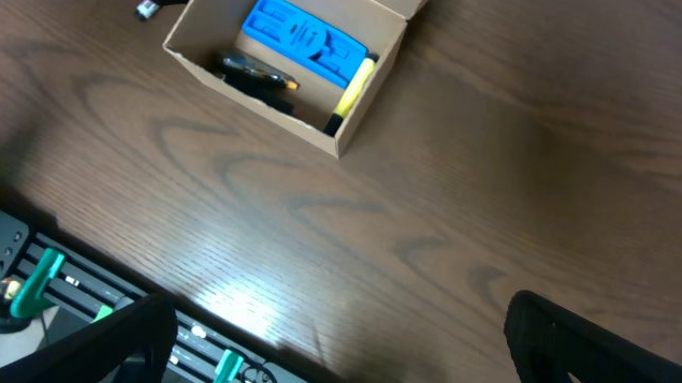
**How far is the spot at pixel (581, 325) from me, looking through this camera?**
7.3 cm

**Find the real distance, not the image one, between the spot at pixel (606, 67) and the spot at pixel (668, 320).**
30.4 cm

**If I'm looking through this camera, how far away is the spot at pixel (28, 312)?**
38.2 cm

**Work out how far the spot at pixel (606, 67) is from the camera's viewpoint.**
42.2 cm

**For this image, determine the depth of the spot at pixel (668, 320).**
39.7 cm

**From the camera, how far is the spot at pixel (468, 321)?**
40.0 cm

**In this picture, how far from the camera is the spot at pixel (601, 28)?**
42.6 cm

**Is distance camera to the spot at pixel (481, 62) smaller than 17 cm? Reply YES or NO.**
NO

